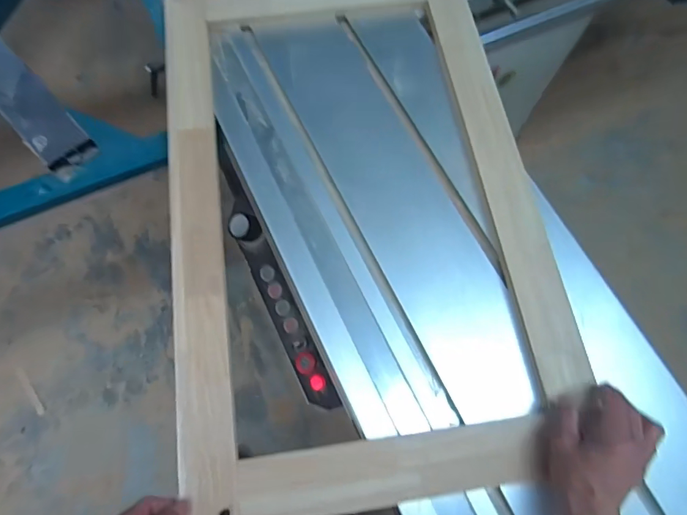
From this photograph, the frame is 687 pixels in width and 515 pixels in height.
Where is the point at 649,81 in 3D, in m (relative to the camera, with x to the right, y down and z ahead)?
(1.301, -0.751, 1.963)

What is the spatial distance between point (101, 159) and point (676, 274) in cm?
171.8

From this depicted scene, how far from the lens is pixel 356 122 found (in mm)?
730

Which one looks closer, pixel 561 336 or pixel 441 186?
pixel 561 336

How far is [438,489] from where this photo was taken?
21.41 inches

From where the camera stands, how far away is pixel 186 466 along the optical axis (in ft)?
1.726

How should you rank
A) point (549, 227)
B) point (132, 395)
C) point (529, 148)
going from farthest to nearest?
point (529, 148)
point (132, 395)
point (549, 227)

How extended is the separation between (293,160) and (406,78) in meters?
0.240

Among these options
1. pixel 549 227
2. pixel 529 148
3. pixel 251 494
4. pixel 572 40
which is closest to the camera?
pixel 251 494

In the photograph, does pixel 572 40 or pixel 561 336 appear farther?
pixel 572 40

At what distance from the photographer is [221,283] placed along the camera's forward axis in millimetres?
598

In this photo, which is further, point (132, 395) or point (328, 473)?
point (132, 395)

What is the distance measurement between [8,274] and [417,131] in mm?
1380

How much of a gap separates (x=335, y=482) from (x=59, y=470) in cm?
118.3

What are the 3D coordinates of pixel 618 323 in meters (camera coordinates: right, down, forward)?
(0.365, 0.087, 0.617)

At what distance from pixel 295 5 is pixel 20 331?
1291 millimetres

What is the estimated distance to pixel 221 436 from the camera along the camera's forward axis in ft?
1.751

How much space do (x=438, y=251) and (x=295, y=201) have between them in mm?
221

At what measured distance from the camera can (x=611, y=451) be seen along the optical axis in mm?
470

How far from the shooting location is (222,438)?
533mm

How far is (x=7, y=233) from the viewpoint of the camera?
1397 millimetres

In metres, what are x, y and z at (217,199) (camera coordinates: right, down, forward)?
(-0.176, -0.082, 0.629)

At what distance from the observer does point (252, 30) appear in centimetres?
77.8
